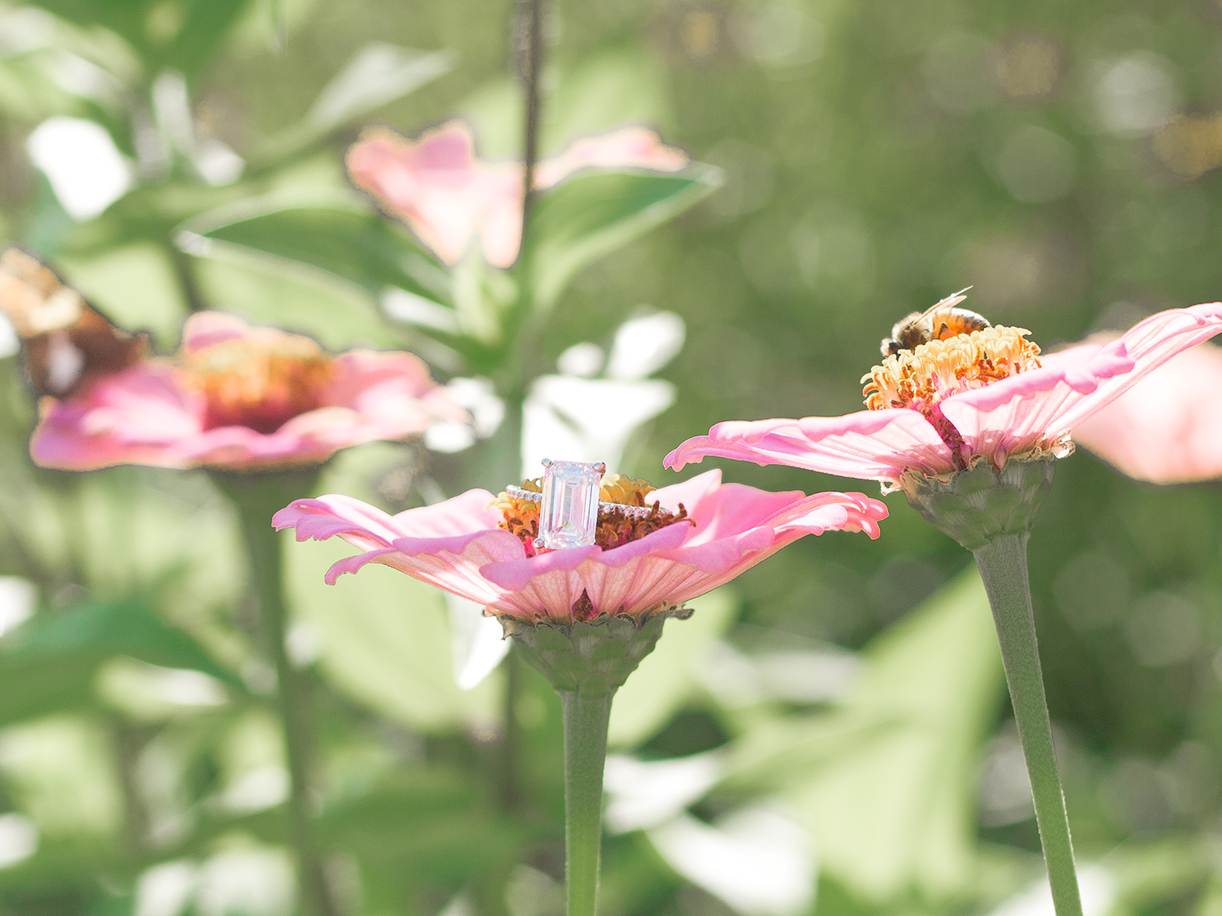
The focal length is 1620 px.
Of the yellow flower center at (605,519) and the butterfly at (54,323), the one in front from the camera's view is the yellow flower center.
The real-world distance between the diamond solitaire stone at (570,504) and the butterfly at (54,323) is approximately 11 centimeters.
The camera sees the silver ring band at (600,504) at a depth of 17 centimeters.
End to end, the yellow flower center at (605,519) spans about 2 centimeters.
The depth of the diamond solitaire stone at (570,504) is 16 centimeters.
